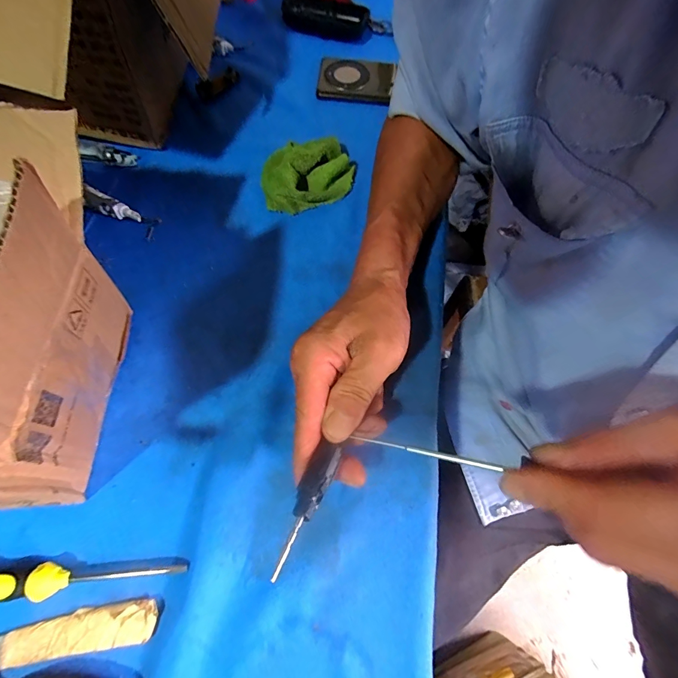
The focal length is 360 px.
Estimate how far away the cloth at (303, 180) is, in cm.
37.5
